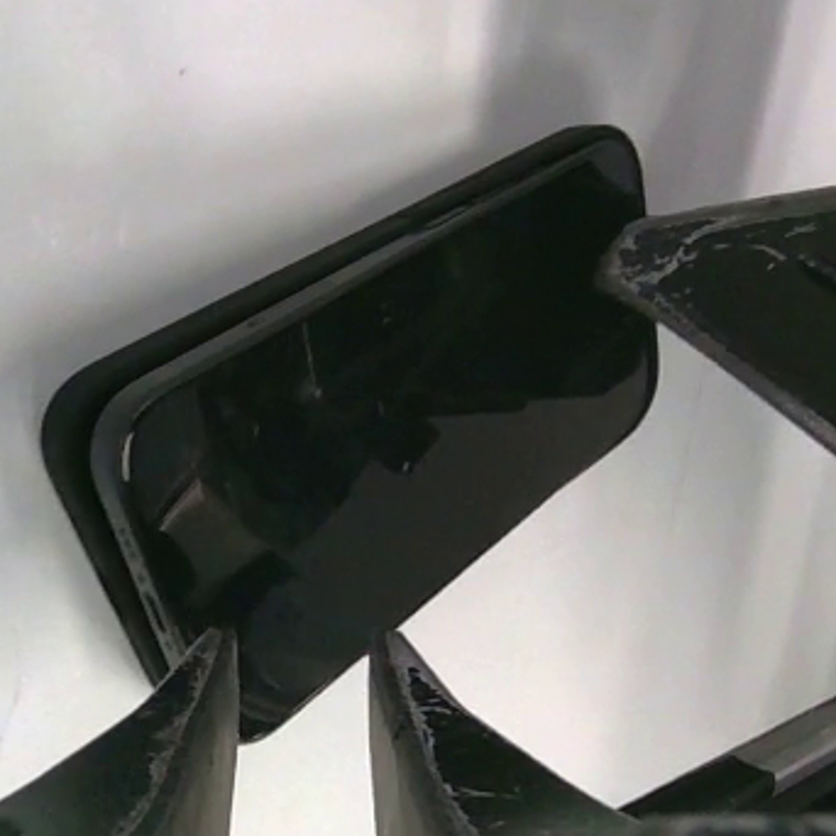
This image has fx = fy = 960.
Depth estimate for the phone at <380, 441>, please. Answer in centimeters.
Answer:
18.8 cm
How far does the case at <79, 451> sit from the gripper fingertips in centimeters?
Answer:
5.2 cm
To get my fingers lined up with the phone at <380, 441>, which way and how far do I move sideways in centimeters?
Answer:
Right by 1.5 cm
